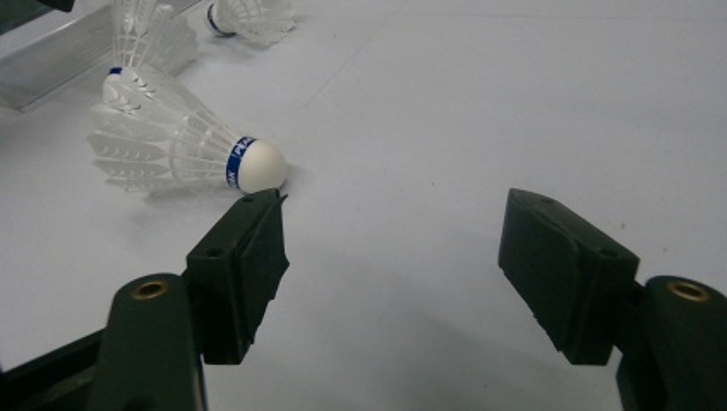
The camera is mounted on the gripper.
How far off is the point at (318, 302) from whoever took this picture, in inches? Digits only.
5.5
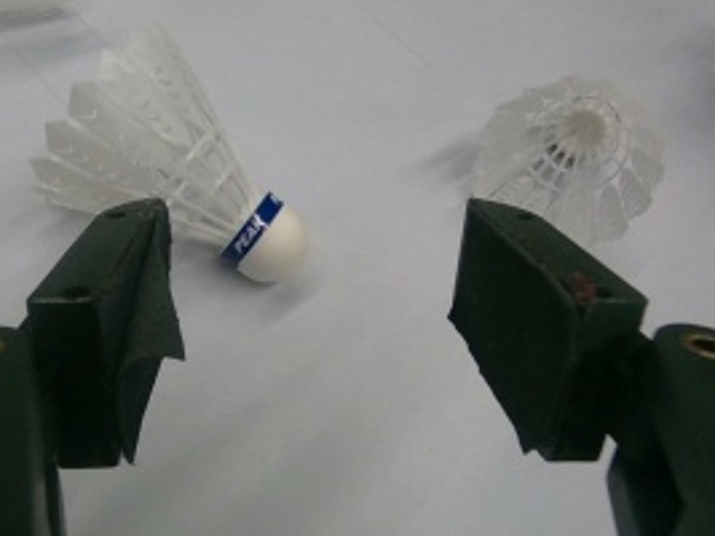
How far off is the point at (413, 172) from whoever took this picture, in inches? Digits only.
9.3
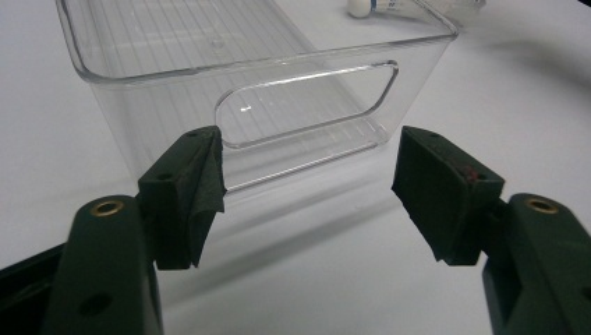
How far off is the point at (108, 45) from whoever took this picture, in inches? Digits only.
8.1
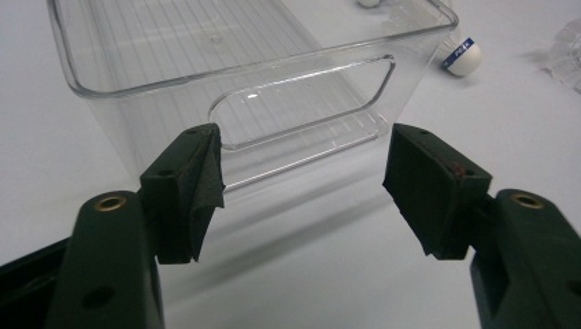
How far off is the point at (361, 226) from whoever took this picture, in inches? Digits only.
6.0
